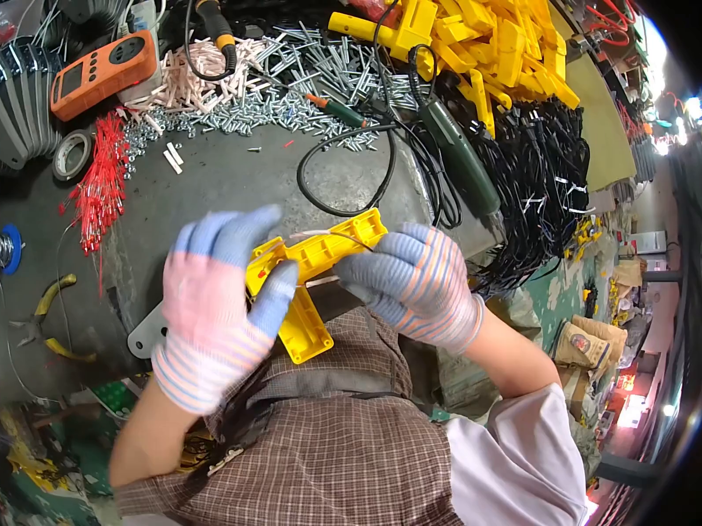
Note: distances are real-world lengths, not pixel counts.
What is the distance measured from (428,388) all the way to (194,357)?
728 millimetres

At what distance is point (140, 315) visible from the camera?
0.649 feet

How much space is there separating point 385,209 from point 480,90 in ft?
0.802

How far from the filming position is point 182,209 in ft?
0.722

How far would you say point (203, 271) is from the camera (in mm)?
139

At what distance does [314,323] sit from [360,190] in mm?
154

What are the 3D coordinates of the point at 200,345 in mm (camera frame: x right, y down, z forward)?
(-87, 50, 135)

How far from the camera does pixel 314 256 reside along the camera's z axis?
0.839ft

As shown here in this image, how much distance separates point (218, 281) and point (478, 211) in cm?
37.9

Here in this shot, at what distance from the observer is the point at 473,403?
1.866 ft

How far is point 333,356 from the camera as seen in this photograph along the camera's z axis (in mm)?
348

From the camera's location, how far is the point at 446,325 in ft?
0.632

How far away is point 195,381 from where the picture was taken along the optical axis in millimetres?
136

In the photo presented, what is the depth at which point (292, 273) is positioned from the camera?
180mm

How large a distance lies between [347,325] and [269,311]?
27.9 cm

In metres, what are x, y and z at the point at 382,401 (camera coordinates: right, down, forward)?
(0.045, 0.173, 0.307)

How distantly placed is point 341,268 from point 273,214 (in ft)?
0.218

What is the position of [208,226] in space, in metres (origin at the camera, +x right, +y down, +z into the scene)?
(-0.088, -0.023, 0.150)
